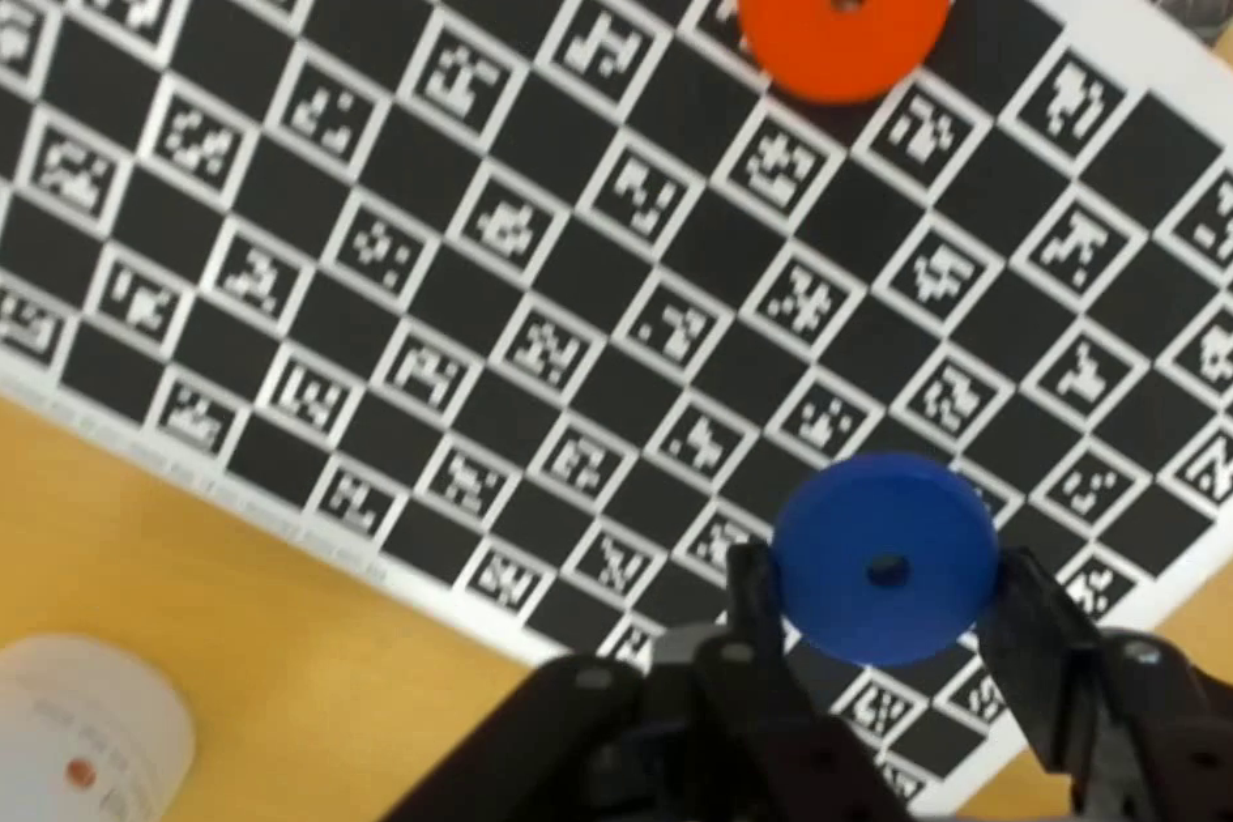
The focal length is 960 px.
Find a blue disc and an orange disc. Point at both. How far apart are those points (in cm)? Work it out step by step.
Blue disc: pixel (882, 546), depth ≈ 15.8 cm
Orange disc: pixel (836, 47), depth ≈ 16.9 cm
Gap across the image ≈ 8.8 cm
Depth gap = 16.9 - 15.8 = 1.1 cm
Total distance = sqrt(gap across the image^2 + depth gap^2) = sqrt(8.8^2 + 1.1^2) = 8.9 cm
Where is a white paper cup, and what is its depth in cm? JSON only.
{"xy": [29, 762], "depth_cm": 21.1}
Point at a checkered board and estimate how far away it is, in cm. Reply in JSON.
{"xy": [440, 265], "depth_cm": 20.1}
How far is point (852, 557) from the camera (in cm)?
15.9
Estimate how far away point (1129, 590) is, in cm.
22.9
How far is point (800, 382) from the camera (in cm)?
20.9
